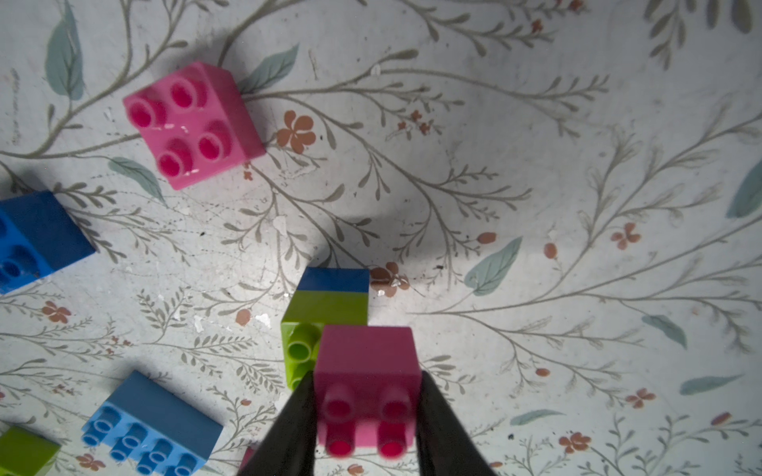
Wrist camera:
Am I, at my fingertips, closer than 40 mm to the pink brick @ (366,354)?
yes
